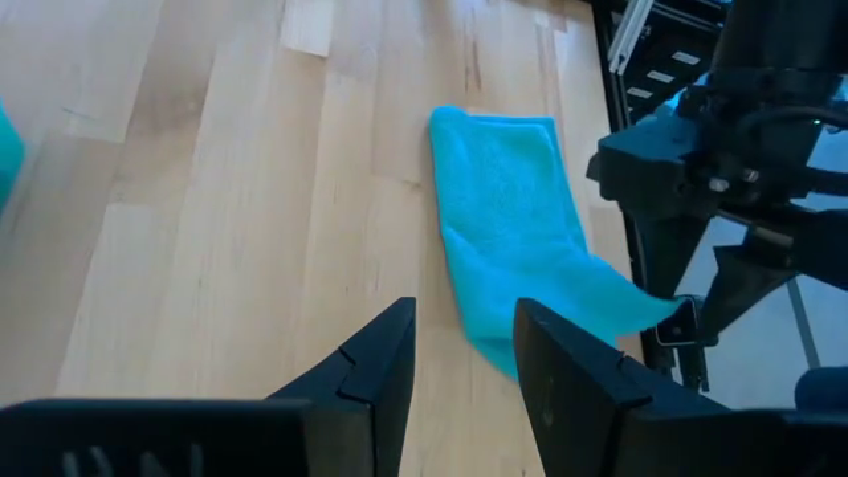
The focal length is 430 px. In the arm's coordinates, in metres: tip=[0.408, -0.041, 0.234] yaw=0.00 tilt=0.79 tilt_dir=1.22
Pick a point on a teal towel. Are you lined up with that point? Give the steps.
Teal towel: at (517, 252)
Going straight down, the gripper lands at: (338, 381)
Error right in the image ≈ 0.156 m
Error up in the image ≈ 0.119 m
Image right, in the arm's axes = (cos(yaw), sin(yaw)) = (cos(0.00), sin(0.00)) = (1.000, 0.000)
Image up, in the arm's axes = (-sin(yaw), cos(yaw)) = (0.000, 1.000)
Move = error right * image right + error up * image up = 0.156 * (1.000, 0.000) + 0.119 * (0.000, 1.000) = (0.156, 0.119) m
New position = tip + move = (0.408, -0.041) + (0.156, 0.119) = (0.564, 0.078) m
Distance to move = sqrt(0.156^2 + 0.119^2) = 0.196 m
Lined up (within 0.02 m)? 0.196 >= 0.02, so no
